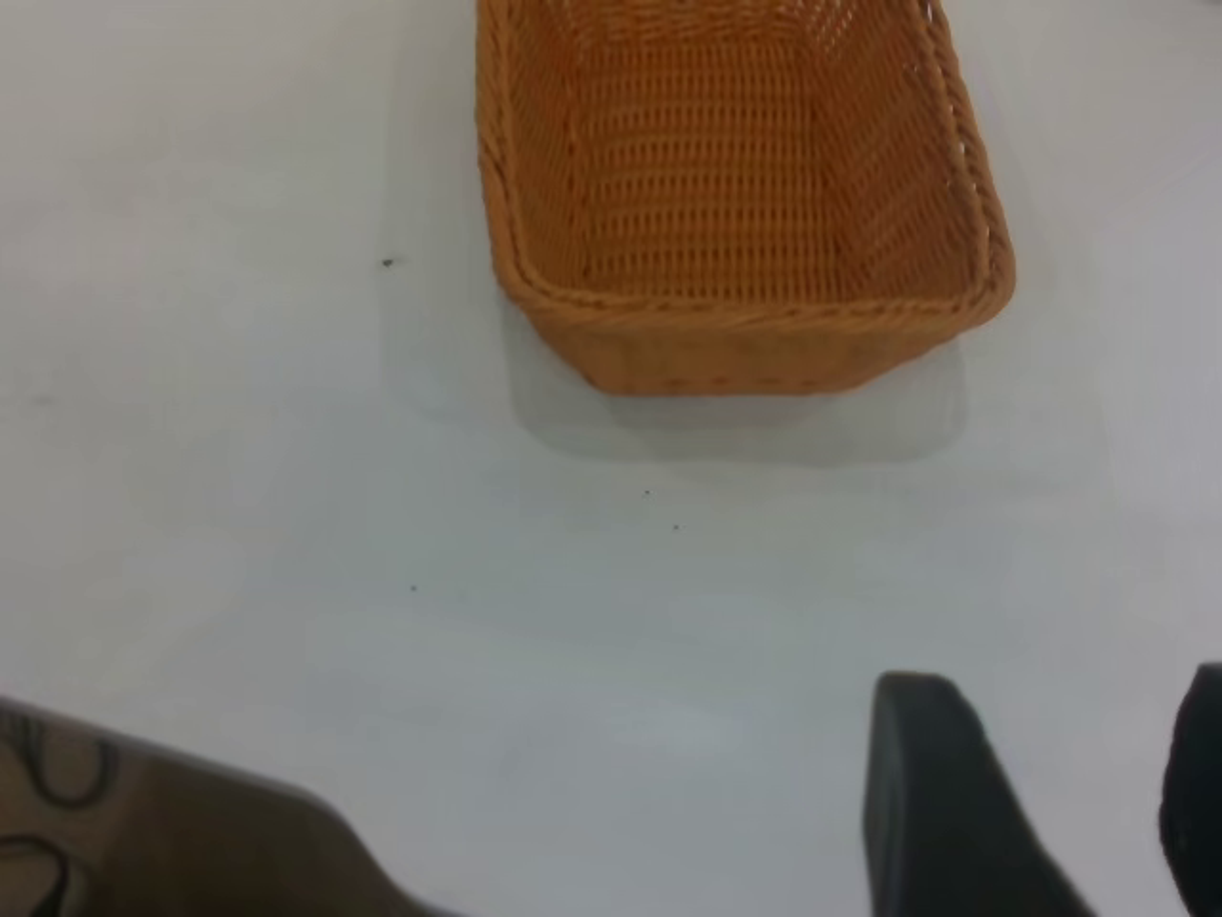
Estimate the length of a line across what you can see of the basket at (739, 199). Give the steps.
Physical size ≈ 19.2 cm
Edge pixels: (485, 197), (995, 197)
Size in the image = 995 - 485 = 510 px
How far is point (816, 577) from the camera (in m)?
0.467
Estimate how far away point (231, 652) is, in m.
0.444
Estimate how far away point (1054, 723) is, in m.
0.438
